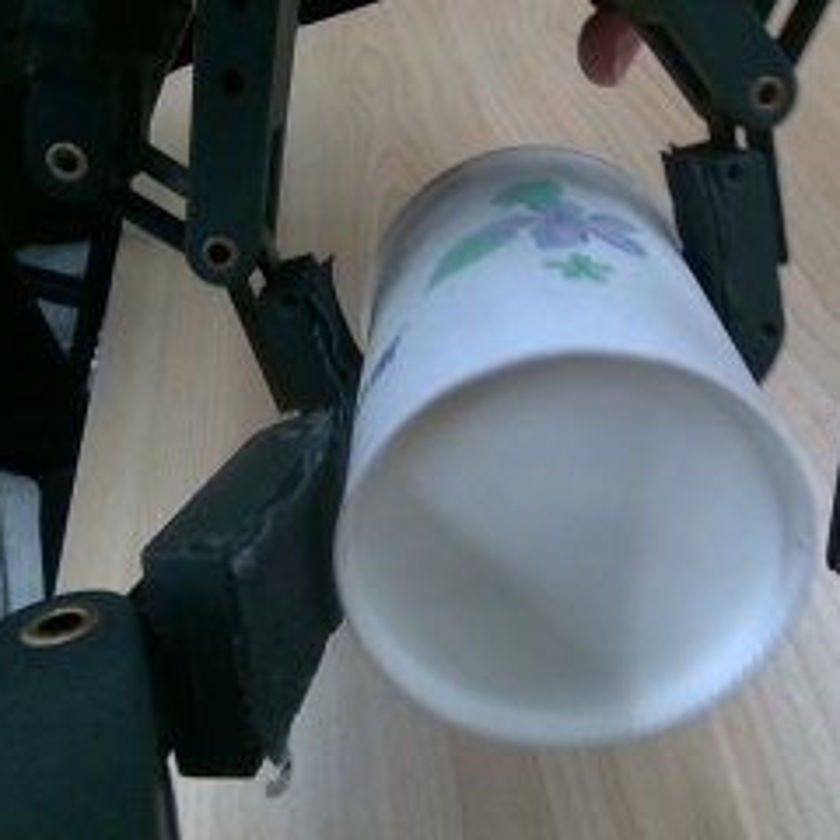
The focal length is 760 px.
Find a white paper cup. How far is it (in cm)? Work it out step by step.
Position in the image: (575, 533)
Edge pixels: (338, 573), (732, 351)
Size in the image = √((732 − 338)² + (573 − 351)²) = 452 px
Physical size ≈ 4.5 cm
Distance = focal length × physical size ÷ size in the image = 760 × 4.5 ÷ 452 = 7.6 cm
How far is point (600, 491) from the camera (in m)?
0.074
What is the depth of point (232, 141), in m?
0.106
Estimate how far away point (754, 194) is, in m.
0.119
